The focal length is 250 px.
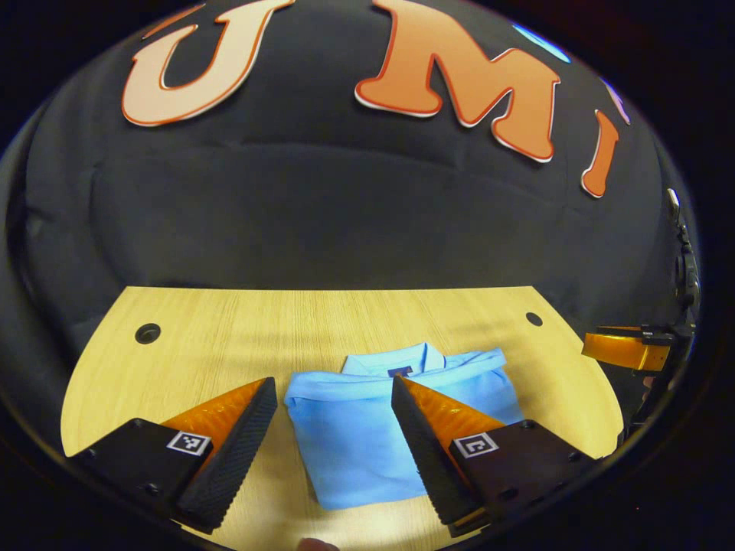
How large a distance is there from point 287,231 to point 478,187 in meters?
0.330

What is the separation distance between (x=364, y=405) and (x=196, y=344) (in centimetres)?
28.8

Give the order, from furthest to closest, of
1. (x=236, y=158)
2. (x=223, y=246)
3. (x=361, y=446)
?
(x=223, y=246)
(x=236, y=158)
(x=361, y=446)

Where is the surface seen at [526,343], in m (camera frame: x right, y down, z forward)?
(0.363, 0.166, 0.447)

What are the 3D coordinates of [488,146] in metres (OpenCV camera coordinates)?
(0.203, -0.232, 0.306)

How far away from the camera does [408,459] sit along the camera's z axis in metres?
0.224

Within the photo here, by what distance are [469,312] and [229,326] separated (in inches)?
19.40

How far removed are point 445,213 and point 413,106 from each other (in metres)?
0.207

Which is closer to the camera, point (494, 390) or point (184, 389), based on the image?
point (184, 389)

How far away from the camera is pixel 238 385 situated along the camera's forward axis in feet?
0.911

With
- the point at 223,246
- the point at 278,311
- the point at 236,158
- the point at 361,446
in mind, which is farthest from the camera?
the point at 278,311

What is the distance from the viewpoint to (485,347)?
42.8 cm

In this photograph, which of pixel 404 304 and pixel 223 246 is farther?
pixel 404 304

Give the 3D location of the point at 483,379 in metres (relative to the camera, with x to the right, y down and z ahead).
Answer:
(0.200, 0.192, 0.344)

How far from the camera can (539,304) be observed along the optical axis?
59.2 centimetres

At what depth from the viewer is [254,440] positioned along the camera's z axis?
0.085 m

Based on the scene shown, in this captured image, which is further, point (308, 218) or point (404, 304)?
point (404, 304)

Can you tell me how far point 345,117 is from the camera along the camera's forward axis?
258mm

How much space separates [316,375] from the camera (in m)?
0.308

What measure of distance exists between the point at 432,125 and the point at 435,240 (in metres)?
0.231

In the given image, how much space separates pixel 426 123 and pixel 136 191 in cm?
47.7

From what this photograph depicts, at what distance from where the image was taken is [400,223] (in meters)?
0.396

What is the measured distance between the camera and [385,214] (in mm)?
380
